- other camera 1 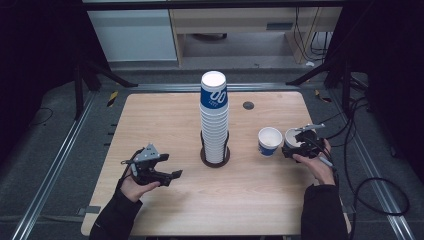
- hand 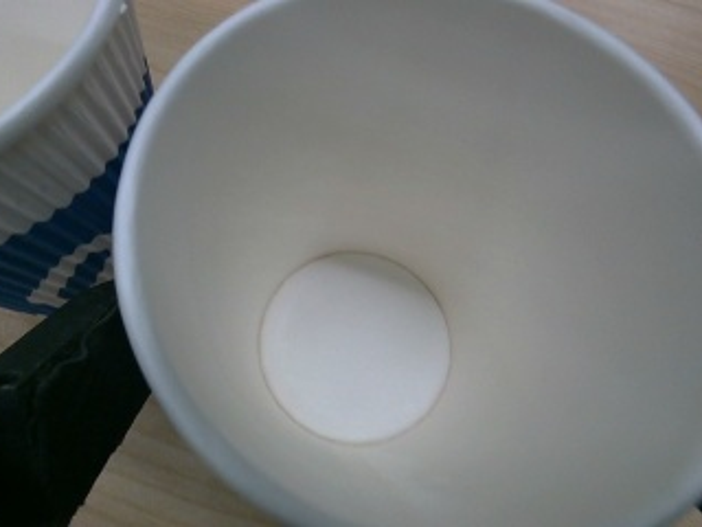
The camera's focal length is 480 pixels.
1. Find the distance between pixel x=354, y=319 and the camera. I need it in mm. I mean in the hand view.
145 millimetres
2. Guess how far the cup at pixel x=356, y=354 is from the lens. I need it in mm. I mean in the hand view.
142 millimetres
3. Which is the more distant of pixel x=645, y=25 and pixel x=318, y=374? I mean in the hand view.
Pixel x=645, y=25
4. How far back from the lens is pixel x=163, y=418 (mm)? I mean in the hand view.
130 millimetres
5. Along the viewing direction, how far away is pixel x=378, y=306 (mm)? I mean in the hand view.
147 millimetres
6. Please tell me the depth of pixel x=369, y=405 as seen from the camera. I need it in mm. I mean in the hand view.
136 millimetres
